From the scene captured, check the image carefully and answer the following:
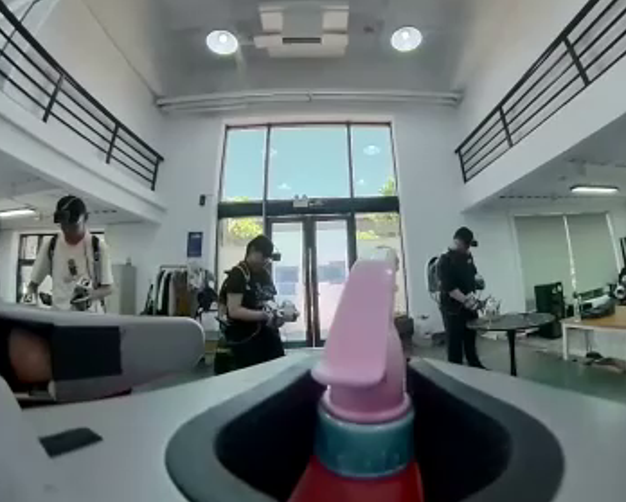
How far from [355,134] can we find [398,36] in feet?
6.179

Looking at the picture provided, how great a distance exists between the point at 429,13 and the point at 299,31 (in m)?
2.196

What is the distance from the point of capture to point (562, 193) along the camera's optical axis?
3303mm

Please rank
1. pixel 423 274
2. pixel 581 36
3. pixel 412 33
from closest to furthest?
1. pixel 581 36
2. pixel 412 33
3. pixel 423 274

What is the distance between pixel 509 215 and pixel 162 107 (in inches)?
261.84

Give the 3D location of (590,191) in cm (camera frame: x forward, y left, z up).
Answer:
(262.7, -403.6, 80.7)

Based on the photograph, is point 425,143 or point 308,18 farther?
point 425,143

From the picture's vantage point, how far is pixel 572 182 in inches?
108.57

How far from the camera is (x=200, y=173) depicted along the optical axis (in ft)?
15.006

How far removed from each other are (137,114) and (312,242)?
12.171 ft

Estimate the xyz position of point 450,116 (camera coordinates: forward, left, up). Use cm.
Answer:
(417.9, -246.5, 250.0)

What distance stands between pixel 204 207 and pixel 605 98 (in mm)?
5333

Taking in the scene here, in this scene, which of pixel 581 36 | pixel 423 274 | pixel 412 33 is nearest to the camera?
pixel 581 36

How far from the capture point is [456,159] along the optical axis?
4091 millimetres

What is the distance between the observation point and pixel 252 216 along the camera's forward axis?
4583mm

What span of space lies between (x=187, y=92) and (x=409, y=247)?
4878 millimetres

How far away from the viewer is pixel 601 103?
1.236 metres

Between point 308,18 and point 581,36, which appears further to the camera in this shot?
point 308,18

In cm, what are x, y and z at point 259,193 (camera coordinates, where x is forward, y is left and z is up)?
(462.0, 91.9, 96.5)

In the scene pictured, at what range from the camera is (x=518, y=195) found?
3539 millimetres

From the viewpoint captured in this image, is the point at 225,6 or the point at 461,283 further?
the point at 225,6

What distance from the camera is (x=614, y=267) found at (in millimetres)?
3532

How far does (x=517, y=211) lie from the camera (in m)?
3.949
